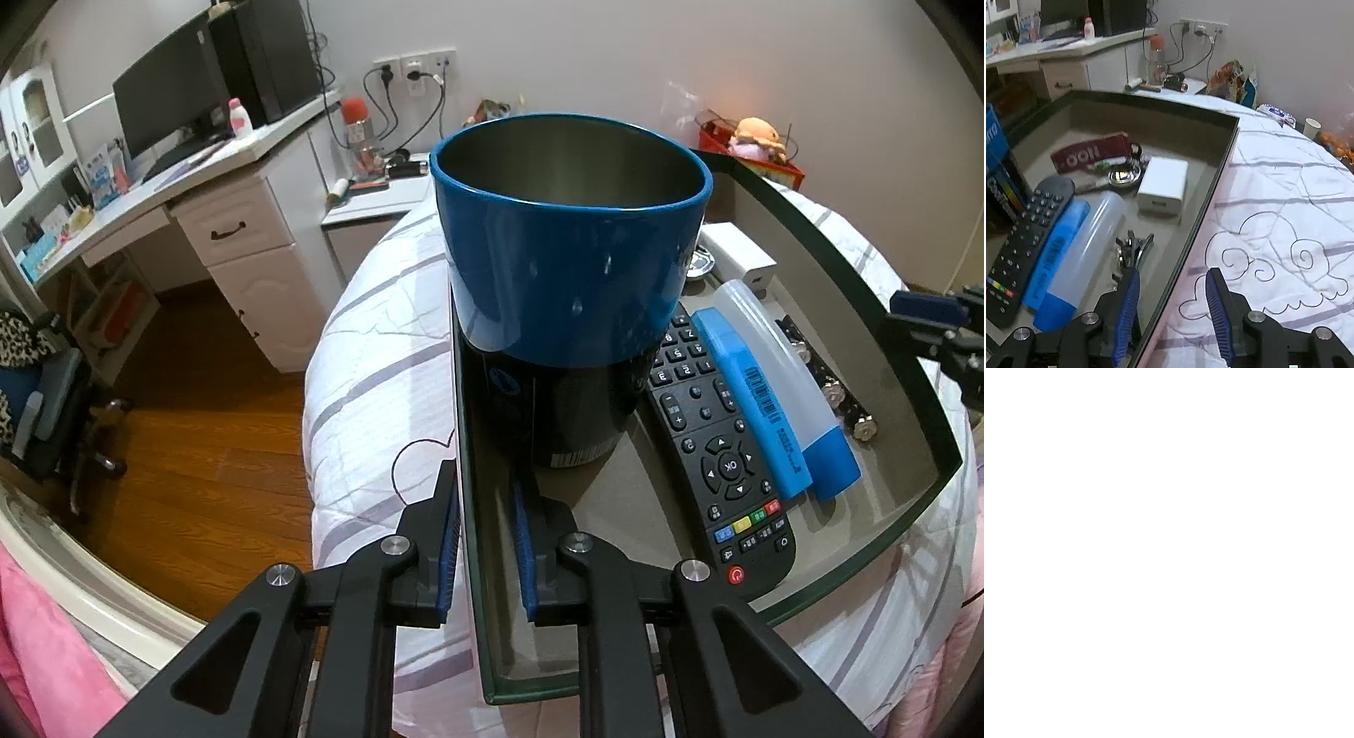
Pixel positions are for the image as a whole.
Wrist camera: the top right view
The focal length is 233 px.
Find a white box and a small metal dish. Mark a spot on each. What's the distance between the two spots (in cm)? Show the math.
White box: pixel (1163, 185), depth ≈ 20.7 cm
Small metal dish: pixel (1124, 176), depth ≈ 22.4 cm
Gap in the image plane ≈ 4.0 cm
Depth gap = 22.4 - 20.7 = 1.7 cm
Distance = √(gap in the image plane² + depth gap²) = √(4.0² + 1.7²) = 4.3 cm
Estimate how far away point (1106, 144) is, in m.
0.222
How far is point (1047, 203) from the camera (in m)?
0.195
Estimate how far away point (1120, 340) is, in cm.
7.1
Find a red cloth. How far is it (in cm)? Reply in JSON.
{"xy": [1092, 154], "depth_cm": 22.8}
